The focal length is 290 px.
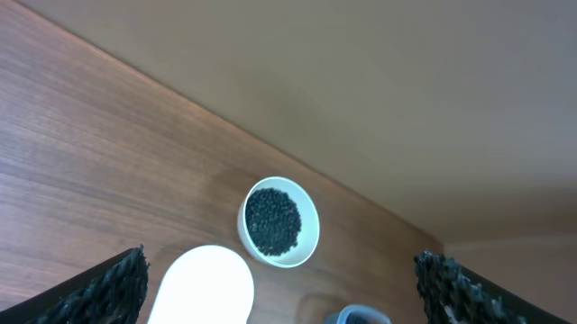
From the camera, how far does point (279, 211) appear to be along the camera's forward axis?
22.91 inches

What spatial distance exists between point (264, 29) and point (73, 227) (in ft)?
1.264

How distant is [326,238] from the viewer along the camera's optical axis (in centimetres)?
67.9

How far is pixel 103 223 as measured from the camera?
1.386ft

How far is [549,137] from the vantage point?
1.644 ft

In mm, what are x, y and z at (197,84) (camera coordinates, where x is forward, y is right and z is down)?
(535, -168, -144)

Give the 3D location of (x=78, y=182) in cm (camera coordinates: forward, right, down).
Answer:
(42.1, -30.6, 2.9)

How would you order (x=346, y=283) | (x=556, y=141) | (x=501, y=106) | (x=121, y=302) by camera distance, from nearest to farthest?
1. (x=121, y=302)
2. (x=501, y=106)
3. (x=556, y=141)
4. (x=346, y=283)

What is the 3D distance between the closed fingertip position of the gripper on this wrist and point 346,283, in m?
0.640

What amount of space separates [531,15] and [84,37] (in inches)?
25.18

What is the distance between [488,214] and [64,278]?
2.995ft

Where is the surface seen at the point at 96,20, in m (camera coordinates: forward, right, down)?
(0.448, -0.300, -0.220)

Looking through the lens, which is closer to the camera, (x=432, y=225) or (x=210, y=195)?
(x=210, y=195)

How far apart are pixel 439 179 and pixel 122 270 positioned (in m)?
0.711

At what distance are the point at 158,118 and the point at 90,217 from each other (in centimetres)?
19.9

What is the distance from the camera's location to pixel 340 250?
0.693 meters

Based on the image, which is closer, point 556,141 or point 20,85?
point 20,85

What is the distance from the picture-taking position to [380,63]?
435 millimetres

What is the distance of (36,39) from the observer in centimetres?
44.7

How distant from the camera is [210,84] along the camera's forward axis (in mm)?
529

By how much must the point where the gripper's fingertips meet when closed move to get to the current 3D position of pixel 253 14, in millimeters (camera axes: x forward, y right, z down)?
(306, -49, -237)

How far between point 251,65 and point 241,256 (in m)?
0.339

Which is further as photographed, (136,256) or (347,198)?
(347,198)

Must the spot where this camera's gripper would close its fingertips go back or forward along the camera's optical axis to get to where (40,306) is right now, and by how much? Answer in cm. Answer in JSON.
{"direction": "back", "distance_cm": 3.6}

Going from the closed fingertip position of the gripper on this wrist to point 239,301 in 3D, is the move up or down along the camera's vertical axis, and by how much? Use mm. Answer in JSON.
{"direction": "down", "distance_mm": 190}

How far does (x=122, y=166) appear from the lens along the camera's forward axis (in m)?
0.463

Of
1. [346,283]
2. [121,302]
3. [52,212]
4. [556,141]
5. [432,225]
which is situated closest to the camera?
[121,302]
